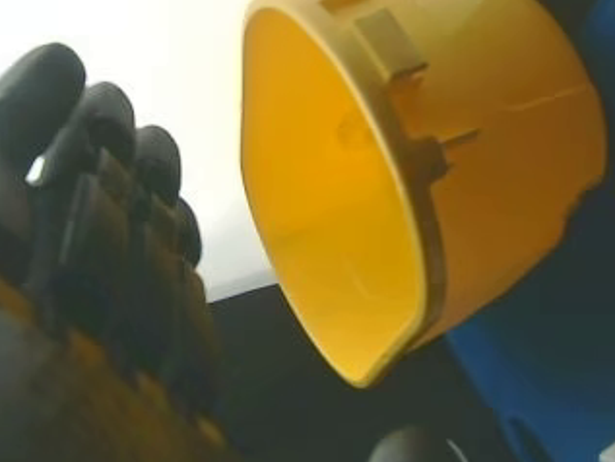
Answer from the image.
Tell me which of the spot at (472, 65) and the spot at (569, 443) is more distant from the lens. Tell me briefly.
I'd go with the spot at (569, 443).
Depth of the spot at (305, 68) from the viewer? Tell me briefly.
Its depth is about 42.9 centimetres.
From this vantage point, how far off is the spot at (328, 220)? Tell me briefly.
Roughly 52.7 centimetres from the viewpoint.
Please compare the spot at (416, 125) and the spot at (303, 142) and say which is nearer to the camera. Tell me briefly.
the spot at (416, 125)
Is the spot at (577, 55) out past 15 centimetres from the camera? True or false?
True.
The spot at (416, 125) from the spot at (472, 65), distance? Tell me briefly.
Just about 4.2 centimetres.
